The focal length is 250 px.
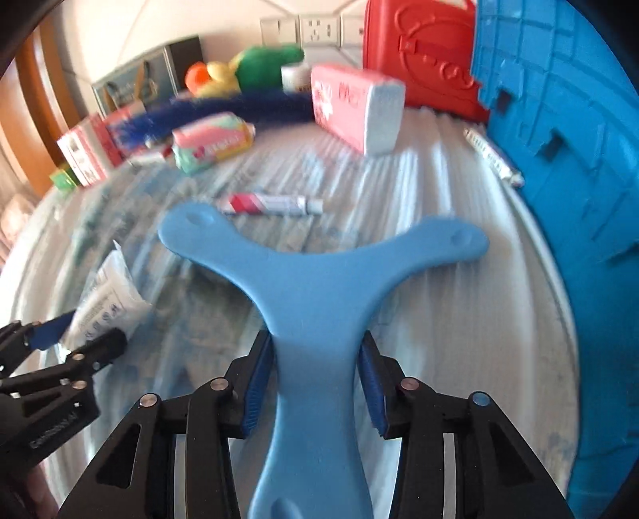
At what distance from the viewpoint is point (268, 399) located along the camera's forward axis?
0.123 meters

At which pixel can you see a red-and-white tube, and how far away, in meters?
[272,204], 0.193 meters

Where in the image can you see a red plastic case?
[419, 52]

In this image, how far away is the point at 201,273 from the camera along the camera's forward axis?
0.172 meters

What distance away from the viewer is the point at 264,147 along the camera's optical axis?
0.867 ft

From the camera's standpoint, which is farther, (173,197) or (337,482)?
(173,197)

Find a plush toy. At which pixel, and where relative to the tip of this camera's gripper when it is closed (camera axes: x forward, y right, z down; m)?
[248,68], offset (0.123, -0.095, -0.326)

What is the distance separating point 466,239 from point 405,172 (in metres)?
0.110

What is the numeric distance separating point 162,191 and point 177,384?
8.44 inches

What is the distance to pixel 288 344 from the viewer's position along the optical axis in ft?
0.374

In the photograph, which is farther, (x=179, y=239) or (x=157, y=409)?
(x=179, y=239)

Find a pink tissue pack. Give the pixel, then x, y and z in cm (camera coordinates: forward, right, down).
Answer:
[356, 104], at (21.0, 4.3, -17.3)

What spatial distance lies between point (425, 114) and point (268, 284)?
390 mm

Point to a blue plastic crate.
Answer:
[559,160]

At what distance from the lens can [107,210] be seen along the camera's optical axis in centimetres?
22.7

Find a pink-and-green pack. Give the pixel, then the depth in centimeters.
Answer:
(212, 140), 22.6 centimeters

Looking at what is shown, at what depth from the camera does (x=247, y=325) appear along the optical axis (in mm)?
150

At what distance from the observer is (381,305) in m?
0.153

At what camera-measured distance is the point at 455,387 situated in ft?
0.396

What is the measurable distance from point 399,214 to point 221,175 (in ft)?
0.611

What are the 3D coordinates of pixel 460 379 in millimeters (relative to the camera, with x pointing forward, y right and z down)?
(123, 91, 67)

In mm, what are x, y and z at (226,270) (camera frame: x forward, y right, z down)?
(140, -52, 0)
